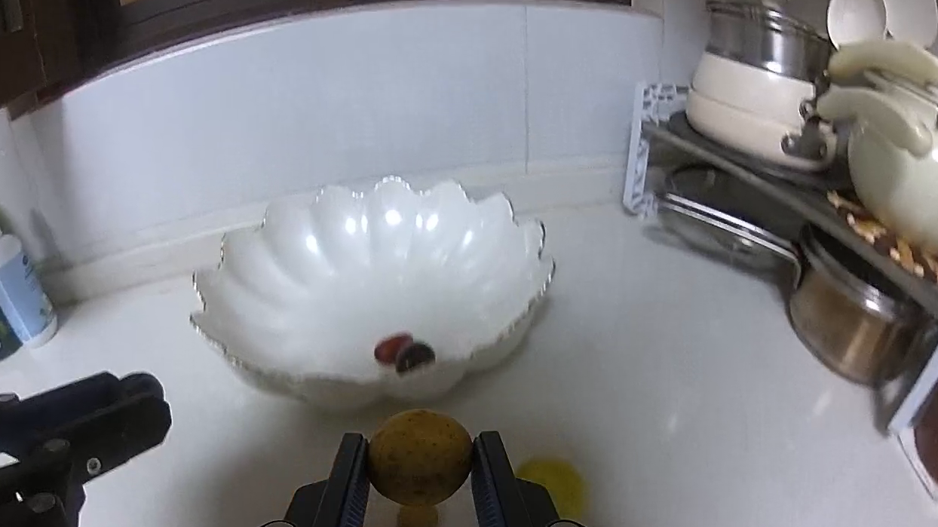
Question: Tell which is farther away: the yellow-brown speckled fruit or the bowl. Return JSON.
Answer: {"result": "bowl"}

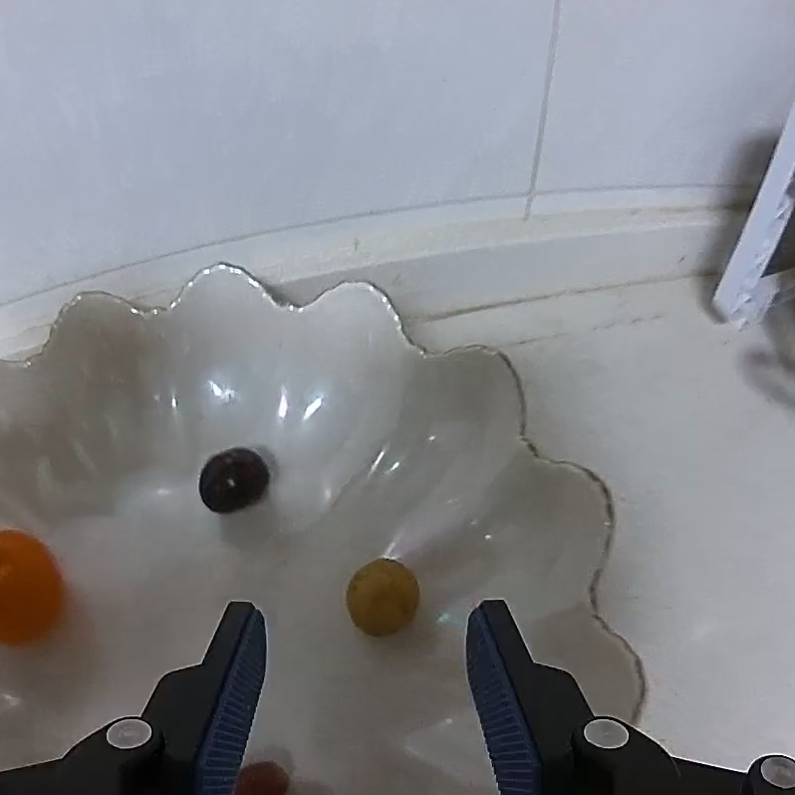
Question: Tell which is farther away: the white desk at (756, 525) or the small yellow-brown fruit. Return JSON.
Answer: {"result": "white desk"}

